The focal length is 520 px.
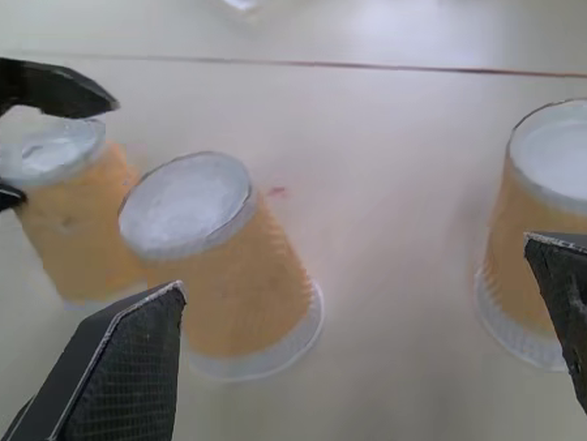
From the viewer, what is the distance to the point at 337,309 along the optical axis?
0.807 feet

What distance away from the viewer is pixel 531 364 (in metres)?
0.209

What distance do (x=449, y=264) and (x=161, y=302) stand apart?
0.631ft

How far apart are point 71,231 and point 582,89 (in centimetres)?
32.1

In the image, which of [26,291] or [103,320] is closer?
[103,320]

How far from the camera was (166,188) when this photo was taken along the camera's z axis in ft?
0.659

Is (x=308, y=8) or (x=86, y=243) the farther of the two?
(x=308, y=8)

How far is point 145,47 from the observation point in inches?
18.22

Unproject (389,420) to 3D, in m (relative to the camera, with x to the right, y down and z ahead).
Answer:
(0.039, 0.082, 0.205)

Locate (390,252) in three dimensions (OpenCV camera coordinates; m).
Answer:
(0.050, 0.017, 0.265)

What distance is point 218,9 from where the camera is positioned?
1.617 ft

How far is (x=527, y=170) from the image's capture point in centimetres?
17.4

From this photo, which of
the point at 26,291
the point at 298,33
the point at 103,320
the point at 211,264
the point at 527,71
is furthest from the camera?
the point at 298,33

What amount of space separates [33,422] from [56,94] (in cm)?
25.3

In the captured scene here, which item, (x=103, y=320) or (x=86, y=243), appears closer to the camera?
(x=103, y=320)

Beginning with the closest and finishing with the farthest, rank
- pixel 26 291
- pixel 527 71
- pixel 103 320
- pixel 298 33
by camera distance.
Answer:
pixel 103 320
pixel 26 291
pixel 527 71
pixel 298 33

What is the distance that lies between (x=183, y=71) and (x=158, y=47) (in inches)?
2.15

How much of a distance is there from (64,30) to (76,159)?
1.190 ft

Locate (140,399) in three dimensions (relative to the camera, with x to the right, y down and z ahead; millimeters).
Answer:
(-23, 27, 77)

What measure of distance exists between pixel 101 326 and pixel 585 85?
35.8cm

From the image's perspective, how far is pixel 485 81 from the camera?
0.358 m

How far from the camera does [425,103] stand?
35.0 centimetres

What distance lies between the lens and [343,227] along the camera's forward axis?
281mm
